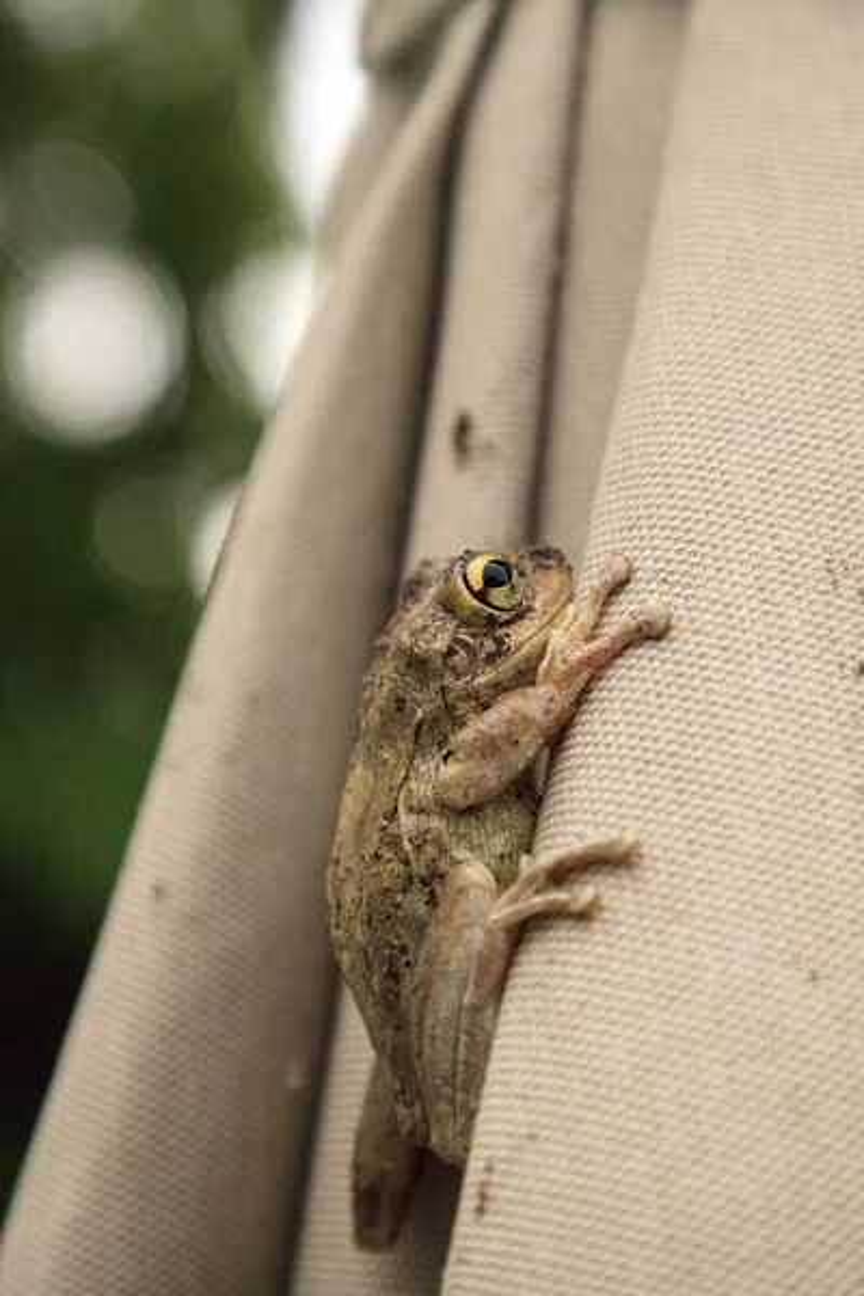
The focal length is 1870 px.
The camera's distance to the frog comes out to 16cm.
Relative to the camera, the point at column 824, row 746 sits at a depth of 14cm.
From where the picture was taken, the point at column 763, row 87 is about 16cm away.
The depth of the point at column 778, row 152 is 16cm.
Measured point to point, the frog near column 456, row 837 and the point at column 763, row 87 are 7cm apart.
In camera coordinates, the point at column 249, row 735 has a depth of 18cm.
